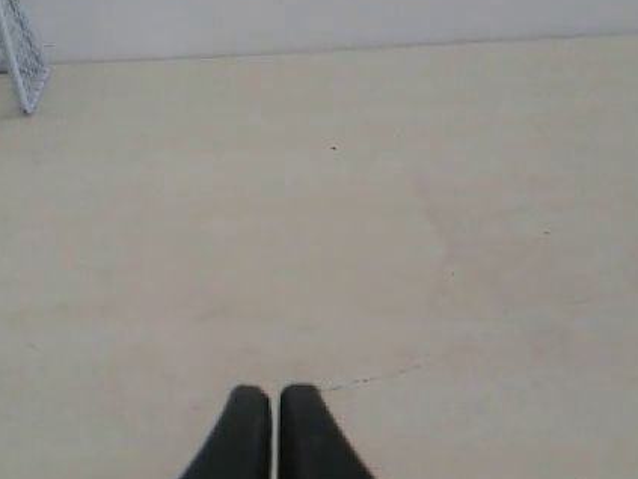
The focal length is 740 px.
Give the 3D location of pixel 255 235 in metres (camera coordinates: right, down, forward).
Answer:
(-0.038, -0.002, 0.445)

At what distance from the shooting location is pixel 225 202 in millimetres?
473

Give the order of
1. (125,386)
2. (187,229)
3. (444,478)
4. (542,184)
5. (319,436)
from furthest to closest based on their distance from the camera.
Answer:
(542,184), (187,229), (125,386), (444,478), (319,436)

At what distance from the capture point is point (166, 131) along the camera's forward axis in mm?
552

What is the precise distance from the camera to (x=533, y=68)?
2.077 ft

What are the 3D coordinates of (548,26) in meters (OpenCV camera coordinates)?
(0.201, -0.188, 0.668)

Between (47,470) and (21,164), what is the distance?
269 mm

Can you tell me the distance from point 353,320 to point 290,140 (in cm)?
19.4

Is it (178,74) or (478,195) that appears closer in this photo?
(478,195)

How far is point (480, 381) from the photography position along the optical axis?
1.149ft

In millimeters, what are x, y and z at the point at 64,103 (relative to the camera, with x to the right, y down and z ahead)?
(-205, -110, 591)

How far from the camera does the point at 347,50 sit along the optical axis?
668mm

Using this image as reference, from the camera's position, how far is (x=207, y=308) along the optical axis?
39.2cm

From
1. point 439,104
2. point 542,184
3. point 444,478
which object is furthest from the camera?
point 439,104

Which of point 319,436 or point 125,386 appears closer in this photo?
point 319,436

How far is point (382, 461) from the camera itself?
0.314 metres

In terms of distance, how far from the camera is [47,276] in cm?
41.4

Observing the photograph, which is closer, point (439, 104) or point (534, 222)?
point (534, 222)

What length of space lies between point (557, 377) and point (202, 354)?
0.552 feet

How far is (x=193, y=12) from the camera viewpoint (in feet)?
2.067

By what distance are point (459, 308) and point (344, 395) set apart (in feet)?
0.282

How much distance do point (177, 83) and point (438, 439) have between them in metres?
0.404

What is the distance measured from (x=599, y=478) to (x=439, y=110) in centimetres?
32.9
